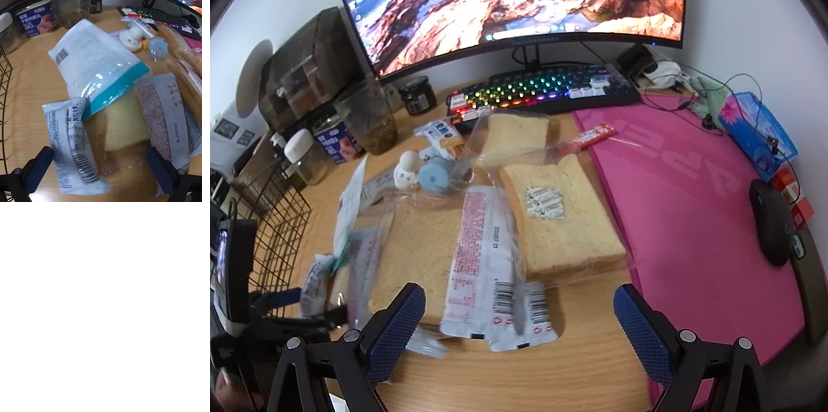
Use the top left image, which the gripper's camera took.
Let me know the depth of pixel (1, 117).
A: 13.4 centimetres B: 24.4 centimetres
A
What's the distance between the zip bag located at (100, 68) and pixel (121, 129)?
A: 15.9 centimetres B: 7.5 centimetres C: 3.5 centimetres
B
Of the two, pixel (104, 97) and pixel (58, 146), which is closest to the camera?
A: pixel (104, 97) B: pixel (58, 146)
B
